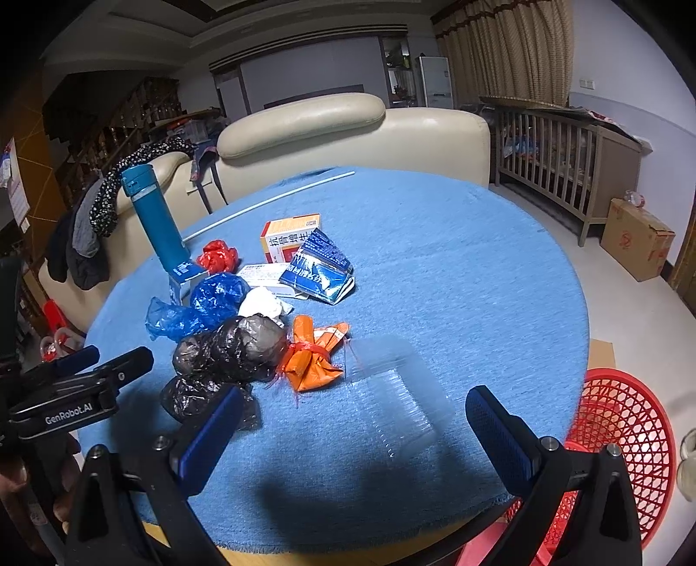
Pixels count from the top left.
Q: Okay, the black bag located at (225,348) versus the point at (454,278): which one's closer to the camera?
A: the black bag located at (225,348)
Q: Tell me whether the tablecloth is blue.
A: Yes, the cloth covering the table is blue.
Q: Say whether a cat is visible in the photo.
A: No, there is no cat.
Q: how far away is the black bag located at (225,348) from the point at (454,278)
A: approx. 9.5 in
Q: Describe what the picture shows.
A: A gripper reaches over a round table with a blue cloth, where crumpled plastic bags, small boxes, a clear plastic tray and a teal bottle sit in a living room with a cream sofa, a wooden crib and a red basket.
